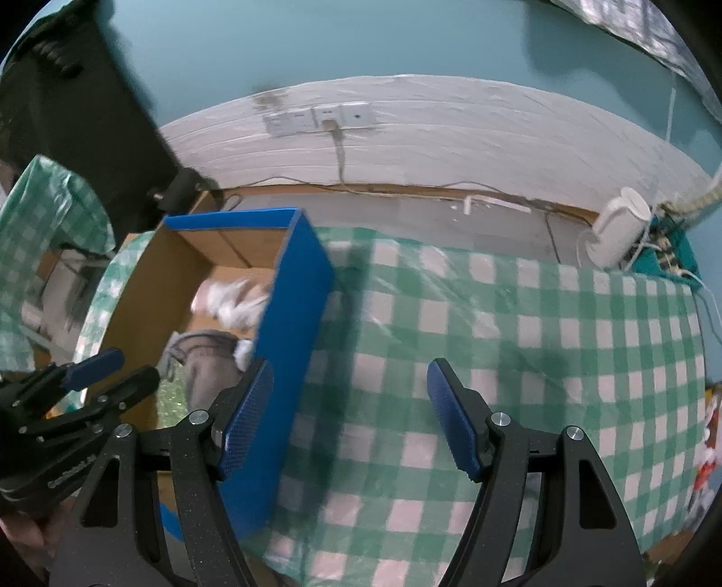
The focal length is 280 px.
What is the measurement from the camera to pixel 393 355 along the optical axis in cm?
26.5

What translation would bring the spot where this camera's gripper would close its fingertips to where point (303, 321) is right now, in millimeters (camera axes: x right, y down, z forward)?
(-43, -10, 125)

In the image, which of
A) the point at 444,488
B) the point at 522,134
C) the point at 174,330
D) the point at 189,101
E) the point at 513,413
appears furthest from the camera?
the point at 189,101

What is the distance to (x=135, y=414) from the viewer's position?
262mm

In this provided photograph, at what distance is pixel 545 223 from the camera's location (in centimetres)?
71.4

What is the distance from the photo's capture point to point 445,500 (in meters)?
0.196

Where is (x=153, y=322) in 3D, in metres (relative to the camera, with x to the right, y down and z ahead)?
(-0.260, 0.039, 0.302)

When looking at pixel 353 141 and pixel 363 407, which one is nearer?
pixel 363 407

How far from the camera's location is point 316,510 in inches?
7.87

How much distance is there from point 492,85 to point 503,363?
63.3 cm

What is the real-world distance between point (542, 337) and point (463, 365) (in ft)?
0.334

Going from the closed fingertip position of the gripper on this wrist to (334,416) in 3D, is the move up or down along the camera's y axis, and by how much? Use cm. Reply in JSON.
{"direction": "down", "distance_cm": 7.9}

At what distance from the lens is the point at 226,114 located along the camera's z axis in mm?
703

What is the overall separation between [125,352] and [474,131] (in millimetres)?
863

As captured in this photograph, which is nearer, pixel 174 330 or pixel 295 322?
pixel 295 322

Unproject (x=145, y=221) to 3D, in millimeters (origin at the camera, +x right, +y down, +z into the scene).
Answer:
(-796, -277, 849)

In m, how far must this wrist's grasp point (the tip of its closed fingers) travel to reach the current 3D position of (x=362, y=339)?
0.144

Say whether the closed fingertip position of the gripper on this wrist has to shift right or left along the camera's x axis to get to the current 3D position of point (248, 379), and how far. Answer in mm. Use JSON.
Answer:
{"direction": "left", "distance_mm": 38}

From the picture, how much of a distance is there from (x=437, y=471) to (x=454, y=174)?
789 millimetres

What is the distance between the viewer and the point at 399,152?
2.427 feet

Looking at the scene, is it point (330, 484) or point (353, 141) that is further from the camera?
point (353, 141)

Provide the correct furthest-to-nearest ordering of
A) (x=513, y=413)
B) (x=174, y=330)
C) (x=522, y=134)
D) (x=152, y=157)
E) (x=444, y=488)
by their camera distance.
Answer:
1. (x=152, y=157)
2. (x=522, y=134)
3. (x=174, y=330)
4. (x=513, y=413)
5. (x=444, y=488)

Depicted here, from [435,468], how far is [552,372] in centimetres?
16.1

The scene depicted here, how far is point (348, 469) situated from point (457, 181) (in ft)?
2.695

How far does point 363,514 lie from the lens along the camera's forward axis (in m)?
0.195

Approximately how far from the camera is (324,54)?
50.1cm

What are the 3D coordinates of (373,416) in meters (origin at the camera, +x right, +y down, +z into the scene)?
(0.022, 0.114, 0.238)
